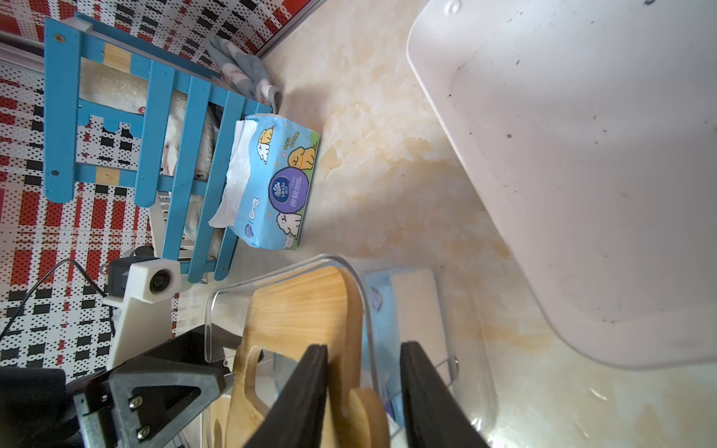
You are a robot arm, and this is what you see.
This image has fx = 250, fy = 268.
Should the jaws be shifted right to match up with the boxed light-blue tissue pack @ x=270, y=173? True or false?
false
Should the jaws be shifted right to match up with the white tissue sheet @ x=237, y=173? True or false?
false
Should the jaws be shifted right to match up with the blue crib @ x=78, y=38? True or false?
false
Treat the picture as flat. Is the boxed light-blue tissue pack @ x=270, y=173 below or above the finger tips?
above
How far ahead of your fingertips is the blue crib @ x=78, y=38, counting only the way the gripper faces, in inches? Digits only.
8.4
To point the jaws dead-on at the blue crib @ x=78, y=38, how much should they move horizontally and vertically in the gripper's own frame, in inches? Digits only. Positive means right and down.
[-10.4, -4.9]
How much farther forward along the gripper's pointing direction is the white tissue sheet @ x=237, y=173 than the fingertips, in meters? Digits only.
0.238
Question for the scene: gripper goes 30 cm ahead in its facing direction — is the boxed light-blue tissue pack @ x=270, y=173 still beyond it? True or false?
false
